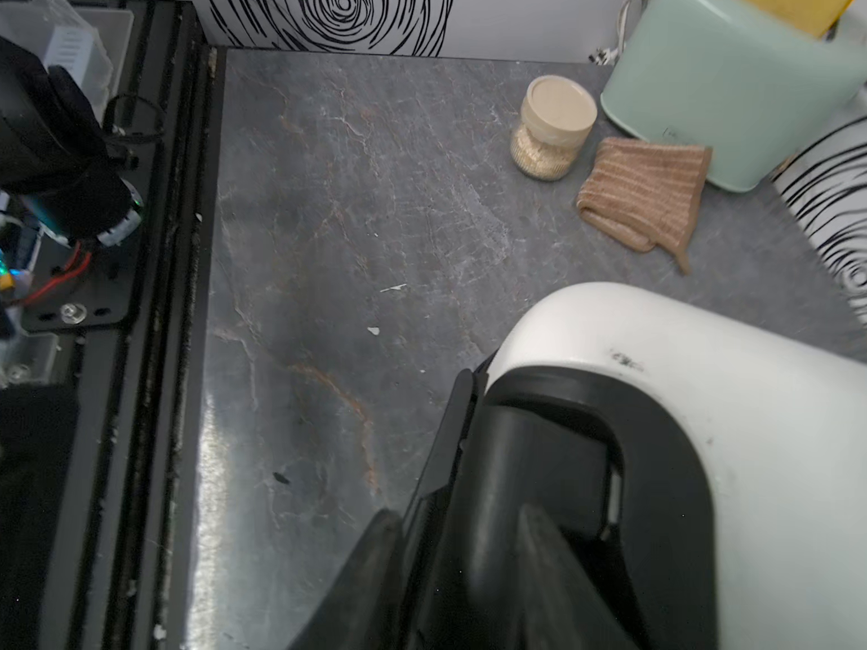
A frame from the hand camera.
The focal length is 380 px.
The round beige container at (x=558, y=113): lateral and vertical shift needed to align the TCP in inches? Reply in plain English.
4 in right and 3 in up should do it.
How much distance separates the camera from the striped cloth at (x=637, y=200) in inches? Reply in plain English.
17 in.
left shift needed to align gripper with the striped cloth?
no
Is the gripper going to be short of the round beige container even after moving 30 in in the direction it points?
no
